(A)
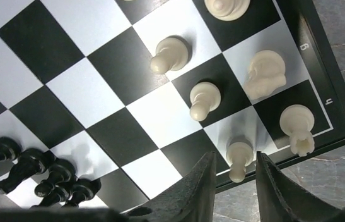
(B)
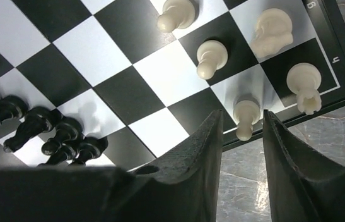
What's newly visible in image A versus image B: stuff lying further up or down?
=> up
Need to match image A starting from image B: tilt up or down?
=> up
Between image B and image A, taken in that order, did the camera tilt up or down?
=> up
